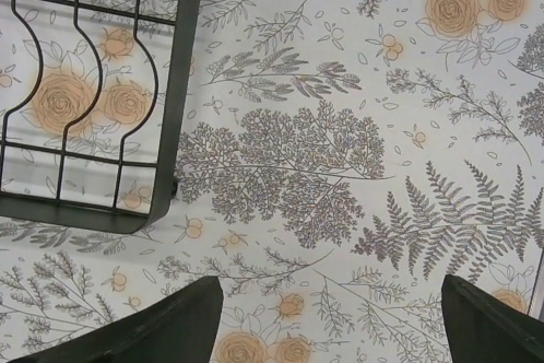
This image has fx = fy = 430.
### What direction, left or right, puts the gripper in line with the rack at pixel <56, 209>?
Confirmed: left.

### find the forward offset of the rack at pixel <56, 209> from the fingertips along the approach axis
Looks like 99 millimeters.

